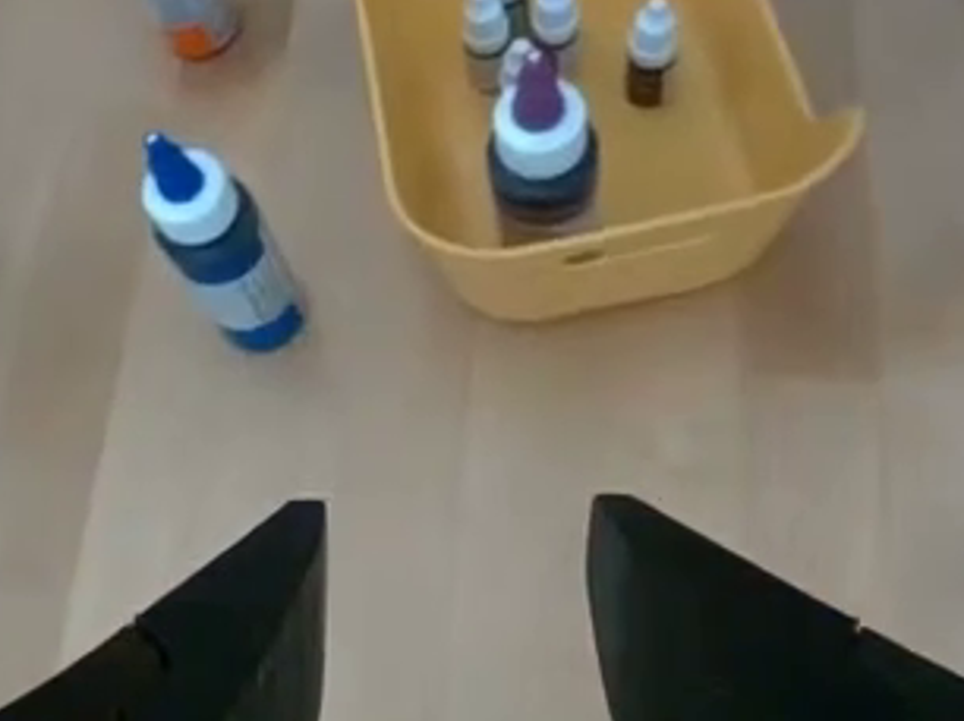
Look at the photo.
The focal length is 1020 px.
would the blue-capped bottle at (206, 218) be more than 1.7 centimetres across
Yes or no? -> yes
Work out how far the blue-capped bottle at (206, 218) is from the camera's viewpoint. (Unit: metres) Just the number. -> 0.31
